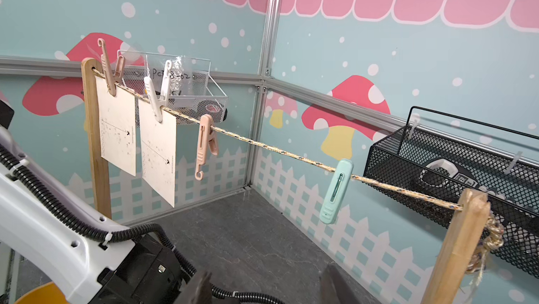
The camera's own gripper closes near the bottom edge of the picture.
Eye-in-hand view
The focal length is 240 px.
Is the gripper going to be short of the pink peg near (x=203, y=145) even after moving 13 cm in the direction it points?
Answer: yes
Give the horizontal offset in the image from the fingertips to the pink peg near (x=203, y=145). Answer in centimetres. Tell me briefly.
Answer: About 7.5 cm left.
Tell the distance of the fingers tips to the mint peg near (x=334, y=191). Answer in centimetres. Tell me briefly.
Answer: Close to 14.2 cm.
